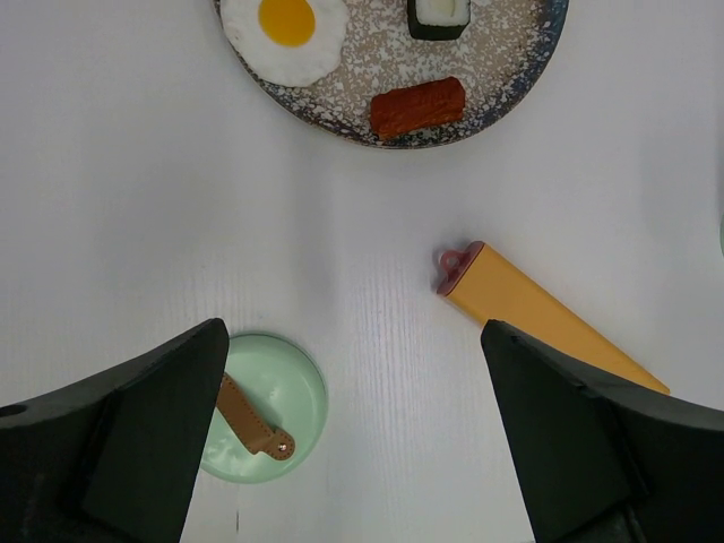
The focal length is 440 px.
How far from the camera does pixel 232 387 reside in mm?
300

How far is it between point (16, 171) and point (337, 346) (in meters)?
0.259

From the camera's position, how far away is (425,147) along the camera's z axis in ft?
1.060

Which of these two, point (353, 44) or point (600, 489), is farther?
point (353, 44)

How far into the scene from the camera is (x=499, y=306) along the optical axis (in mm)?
327

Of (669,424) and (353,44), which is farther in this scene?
(353,44)

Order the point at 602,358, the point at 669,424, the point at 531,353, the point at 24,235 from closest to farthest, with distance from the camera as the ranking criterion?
the point at 669,424
the point at 531,353
the point at 24,235
the point at 602,358

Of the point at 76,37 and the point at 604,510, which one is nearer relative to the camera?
the point at 604,510

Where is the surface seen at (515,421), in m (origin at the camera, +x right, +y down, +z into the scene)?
(0.043, 0.041, 0.124)

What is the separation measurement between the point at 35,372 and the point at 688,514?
1.230ft

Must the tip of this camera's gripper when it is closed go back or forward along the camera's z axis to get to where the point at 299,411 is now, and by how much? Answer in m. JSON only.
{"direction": "forward", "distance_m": 0.165}

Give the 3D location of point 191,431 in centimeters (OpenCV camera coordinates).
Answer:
(-4.6, 4.2, 11.8)

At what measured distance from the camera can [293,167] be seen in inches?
13.00

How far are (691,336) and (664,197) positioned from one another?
123 millimetres

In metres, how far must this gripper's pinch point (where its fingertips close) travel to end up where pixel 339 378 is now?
0.199

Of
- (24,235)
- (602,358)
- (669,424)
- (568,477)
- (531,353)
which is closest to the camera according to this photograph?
(669,424)

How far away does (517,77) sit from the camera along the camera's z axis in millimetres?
337

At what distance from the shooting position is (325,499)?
33.9 centimetres

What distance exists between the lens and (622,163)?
365mm

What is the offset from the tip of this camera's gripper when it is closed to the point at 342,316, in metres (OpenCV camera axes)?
(-0.014, 0.012, 0.188)

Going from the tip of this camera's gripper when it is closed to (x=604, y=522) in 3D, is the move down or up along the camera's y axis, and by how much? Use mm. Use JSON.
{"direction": "down", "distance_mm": 26}

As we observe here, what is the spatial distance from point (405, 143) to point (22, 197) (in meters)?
0.274

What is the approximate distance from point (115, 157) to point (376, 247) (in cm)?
19.9

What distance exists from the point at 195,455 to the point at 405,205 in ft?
0.844

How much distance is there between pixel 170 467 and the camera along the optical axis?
10.5 cm

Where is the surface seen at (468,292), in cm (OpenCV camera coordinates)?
(7.7, 1.2, 32.3)

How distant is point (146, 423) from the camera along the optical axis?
93 mm
